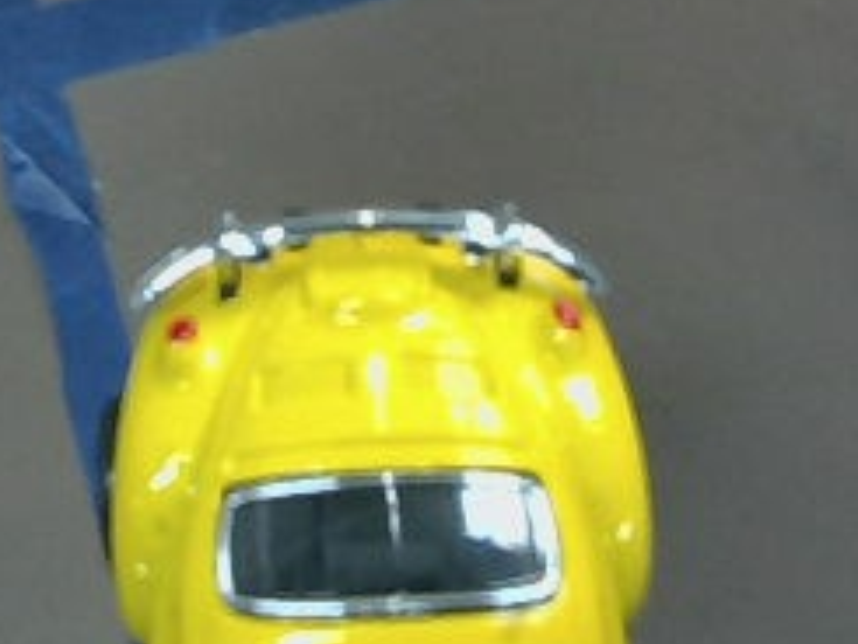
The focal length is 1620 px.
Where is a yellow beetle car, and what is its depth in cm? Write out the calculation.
Location: (376, 495)
Edges: (138, 637), (625, 637)
Size in pixels = 625 − 138 = 487 px
Real size ≈ 4.0 cm
Depth = focal length × real size / size in pixels = 1620 × 4.0 / 487 = 13.3 cm
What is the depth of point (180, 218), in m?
0.205
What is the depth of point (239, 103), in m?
0.202
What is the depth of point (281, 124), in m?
0.203
